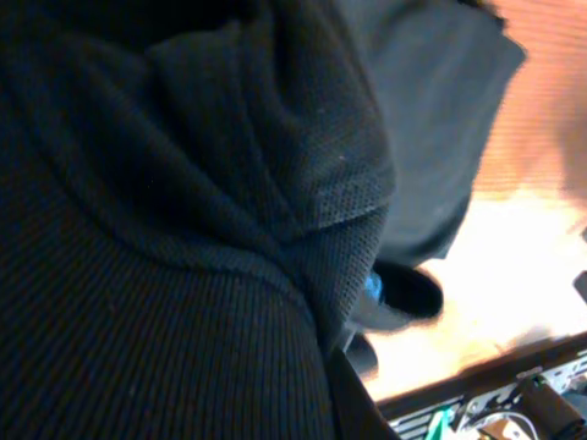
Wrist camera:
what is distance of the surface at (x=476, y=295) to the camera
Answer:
39.2 centimetres
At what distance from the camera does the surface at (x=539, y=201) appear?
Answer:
36.2 centimetres
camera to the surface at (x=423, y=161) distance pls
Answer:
26.9 centimetres
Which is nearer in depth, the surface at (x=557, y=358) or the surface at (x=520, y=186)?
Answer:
the surface at (x=520, y=186)
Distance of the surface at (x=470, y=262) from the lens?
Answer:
36.3 centimetres
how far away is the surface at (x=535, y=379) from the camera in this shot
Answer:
47.2 centimetres
